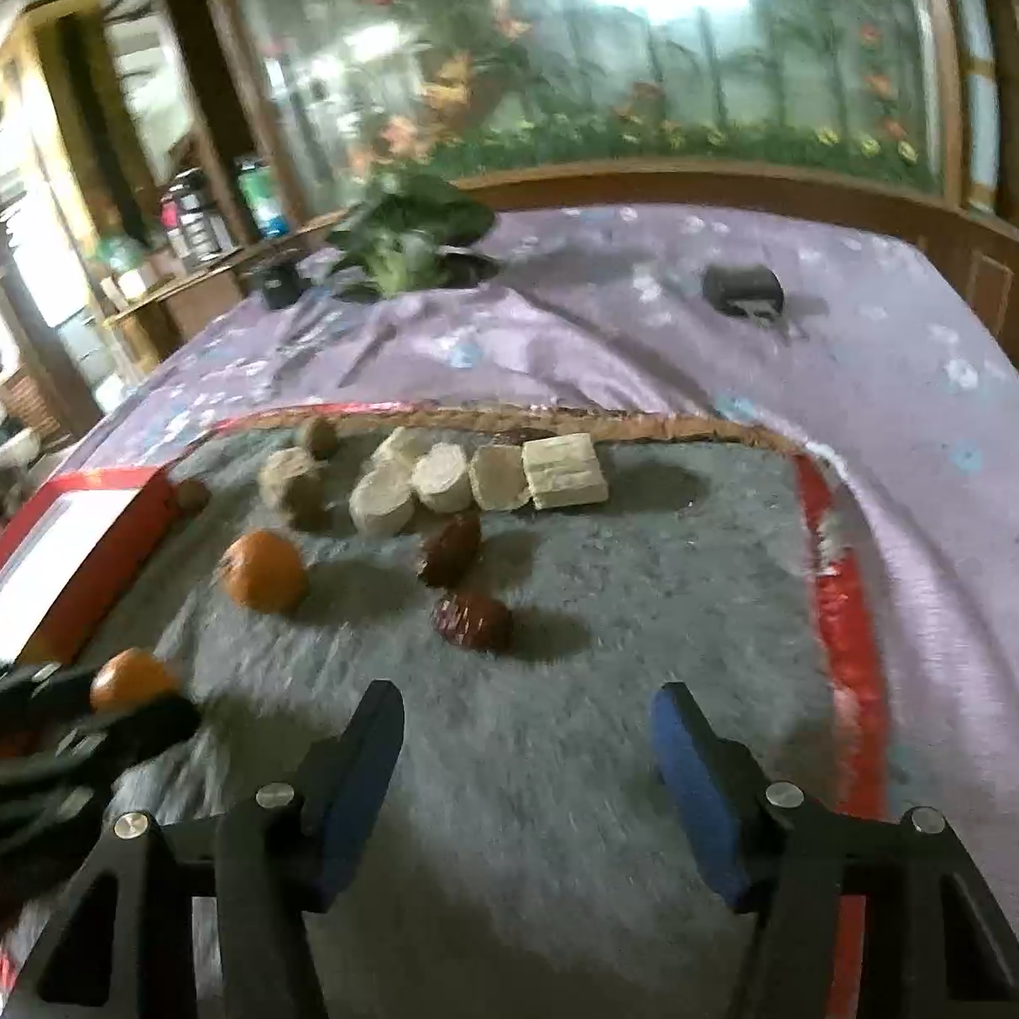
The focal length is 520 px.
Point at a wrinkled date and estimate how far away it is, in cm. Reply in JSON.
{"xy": [477, 623], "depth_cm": 16.3}
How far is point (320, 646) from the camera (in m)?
0.18
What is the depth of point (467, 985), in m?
0.10
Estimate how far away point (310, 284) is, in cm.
52.7
